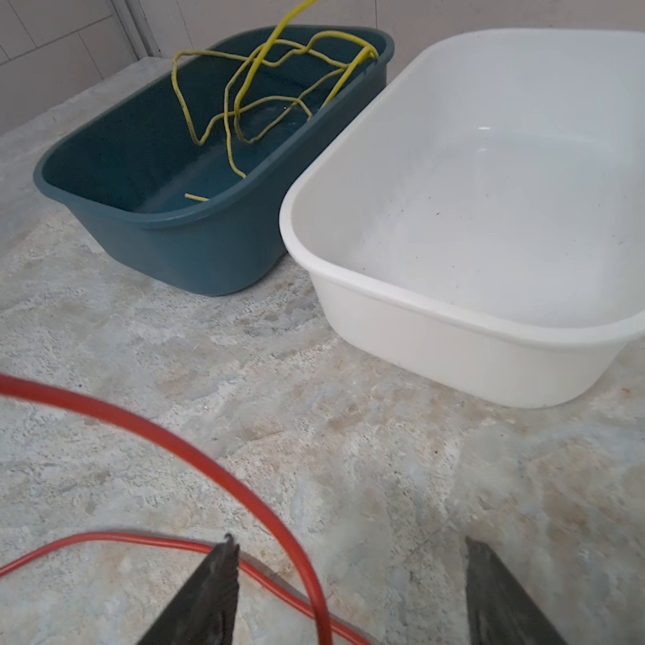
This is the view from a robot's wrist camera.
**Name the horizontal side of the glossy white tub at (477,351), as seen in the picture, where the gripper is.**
left

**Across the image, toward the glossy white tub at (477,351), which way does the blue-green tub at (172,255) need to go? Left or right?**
right

